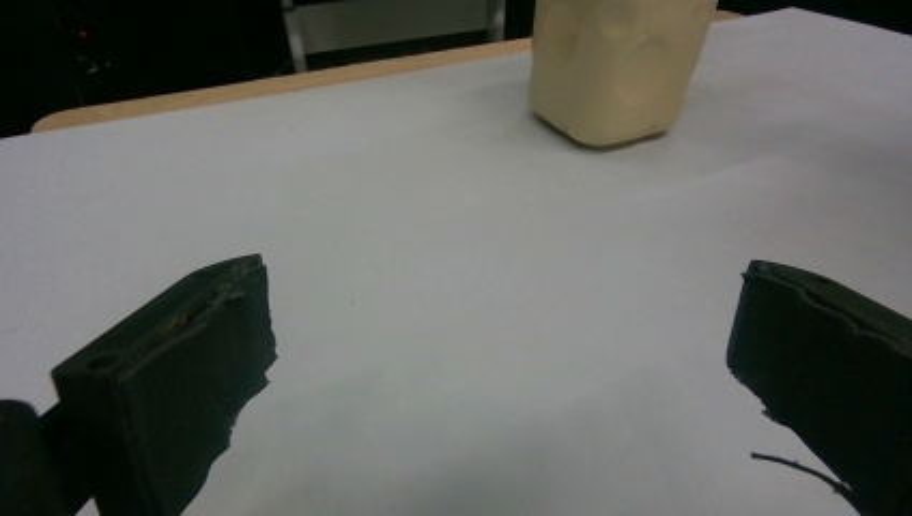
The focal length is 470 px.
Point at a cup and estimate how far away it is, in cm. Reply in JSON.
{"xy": [618, 65], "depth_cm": 25.8}
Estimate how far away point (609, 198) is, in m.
0.258
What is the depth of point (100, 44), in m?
1.429
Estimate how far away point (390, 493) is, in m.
0.141
